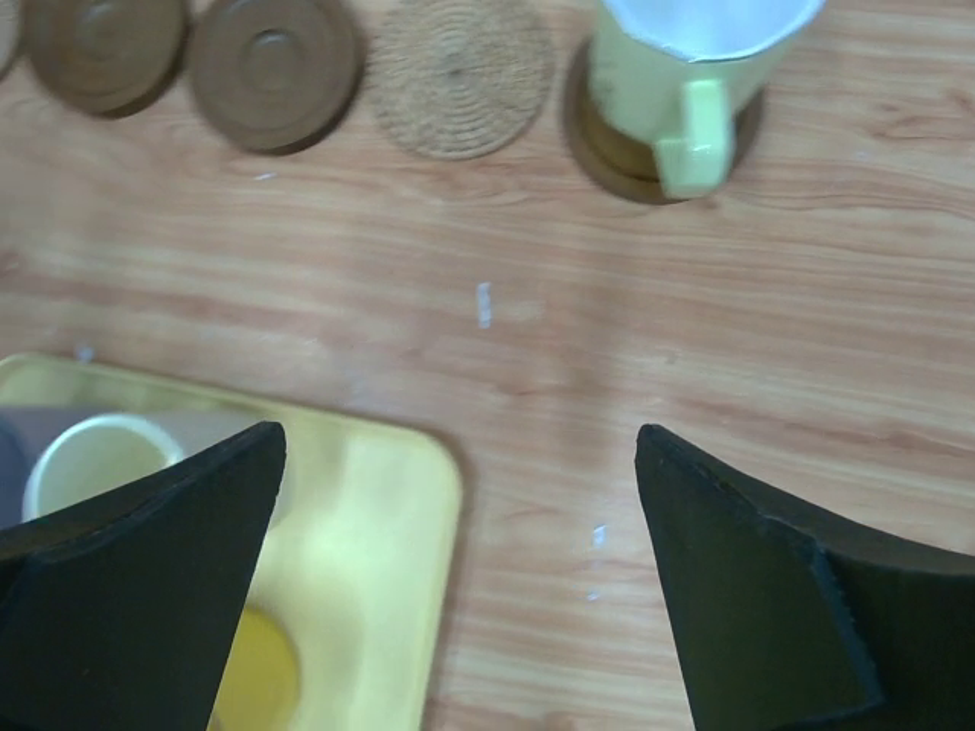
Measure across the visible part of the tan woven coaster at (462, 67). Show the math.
Actual size ≈ 10.5 cm
Opposite edges: (370, 79), (550, 79)
Size in pixels = 550 − 370 = 180 px
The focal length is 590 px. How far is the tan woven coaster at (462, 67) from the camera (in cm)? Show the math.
Distance = focal length × actual size ÷ size in pixels = 590 × 10.5 ÷ 180 = 34.4 cm
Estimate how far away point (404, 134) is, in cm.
34.3
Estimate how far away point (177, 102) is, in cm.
36.7
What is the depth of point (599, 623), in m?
0.320
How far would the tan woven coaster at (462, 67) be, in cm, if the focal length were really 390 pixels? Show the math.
Distance = focal length × actual size ÷ size in pixels = 390 × 10.5 ÷ 180 = 22.8 cm
